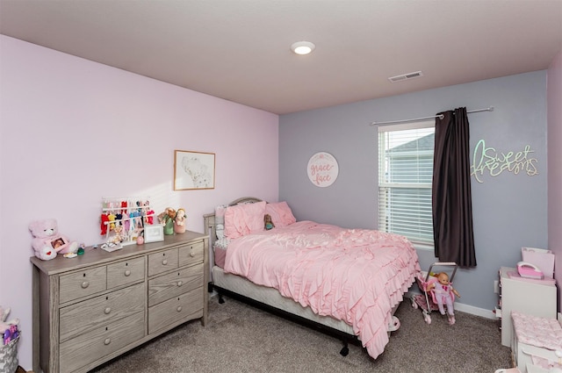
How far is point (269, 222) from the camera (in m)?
3.830
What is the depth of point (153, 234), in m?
2.594
